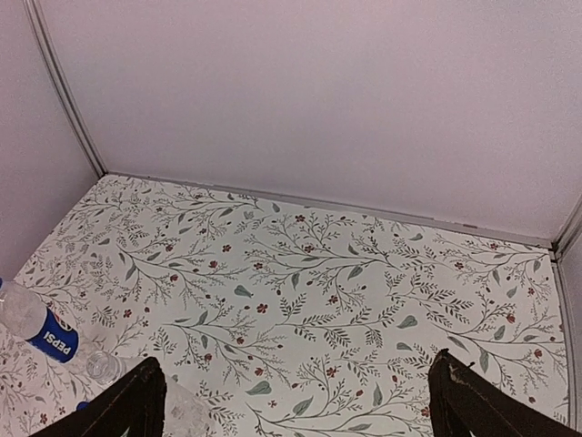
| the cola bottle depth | not found |
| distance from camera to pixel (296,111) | 20 in |
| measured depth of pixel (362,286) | 18 in |
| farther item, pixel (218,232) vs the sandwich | not in this picture |
